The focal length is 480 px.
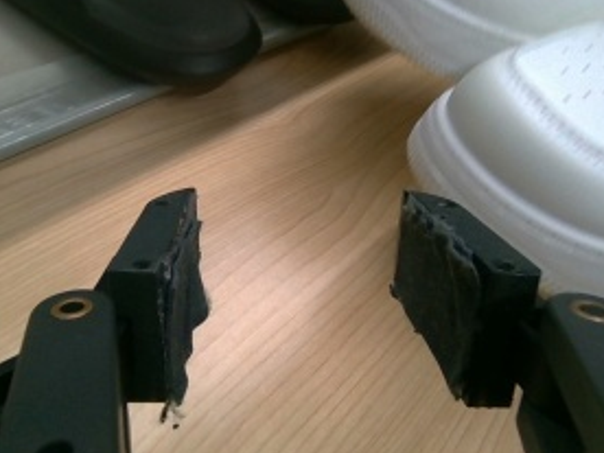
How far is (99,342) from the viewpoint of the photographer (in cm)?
6.2

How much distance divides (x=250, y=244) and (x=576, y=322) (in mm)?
160

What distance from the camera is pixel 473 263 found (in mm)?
82

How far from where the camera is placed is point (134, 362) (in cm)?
7.5

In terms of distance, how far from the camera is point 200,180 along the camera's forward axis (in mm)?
229

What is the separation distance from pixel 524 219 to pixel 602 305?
0.288 feet

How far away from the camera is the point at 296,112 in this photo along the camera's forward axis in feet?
0.91

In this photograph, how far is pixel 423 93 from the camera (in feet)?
1.07

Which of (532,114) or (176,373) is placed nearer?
(176,373)

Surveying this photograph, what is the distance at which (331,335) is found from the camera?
203 mm

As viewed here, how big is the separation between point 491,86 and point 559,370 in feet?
0.38

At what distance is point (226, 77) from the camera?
0.24m

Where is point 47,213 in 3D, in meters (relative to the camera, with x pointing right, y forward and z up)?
(-0.111, 0.195, 0.006)

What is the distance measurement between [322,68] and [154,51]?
0.399 feet

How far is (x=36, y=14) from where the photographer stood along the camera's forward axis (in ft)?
0.78

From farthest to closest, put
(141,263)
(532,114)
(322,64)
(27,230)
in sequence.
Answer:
(322,64), (27,230), (532,114), (141,263)

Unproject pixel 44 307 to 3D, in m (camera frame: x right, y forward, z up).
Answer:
(-0.039, 0.068, -0.012)

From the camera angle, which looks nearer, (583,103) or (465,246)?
(465,246)

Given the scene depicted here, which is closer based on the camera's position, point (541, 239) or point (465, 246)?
point (465, 246)

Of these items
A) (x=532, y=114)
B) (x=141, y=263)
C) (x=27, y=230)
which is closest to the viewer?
(x=141, y=263)

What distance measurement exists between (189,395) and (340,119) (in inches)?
7.13

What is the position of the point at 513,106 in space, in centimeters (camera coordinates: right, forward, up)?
(6.5, 15.5, 3.8)

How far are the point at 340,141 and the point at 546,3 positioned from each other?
0.12 m
